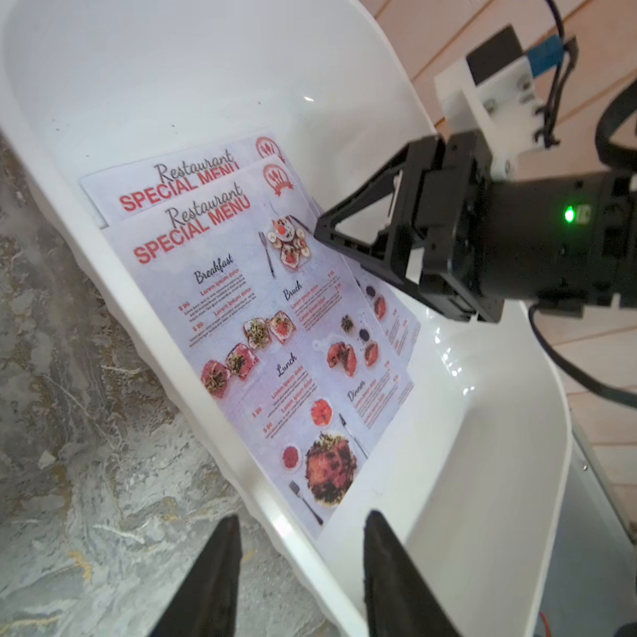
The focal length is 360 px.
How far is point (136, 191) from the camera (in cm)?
18.8
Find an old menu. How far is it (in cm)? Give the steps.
Pixel: (259, 301)
Opposite edges: (172, 164), (368, 458)
Apparent span = sqrt((368 - 172)**2 + (458 - 164)**2) = 353 px
Actual span ~ 21.2 cm
Depth = focal length * actual span / apparent span = 360 * 21.2 / 353 = 21.6 cm
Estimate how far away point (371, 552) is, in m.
0.084
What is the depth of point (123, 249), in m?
0.179
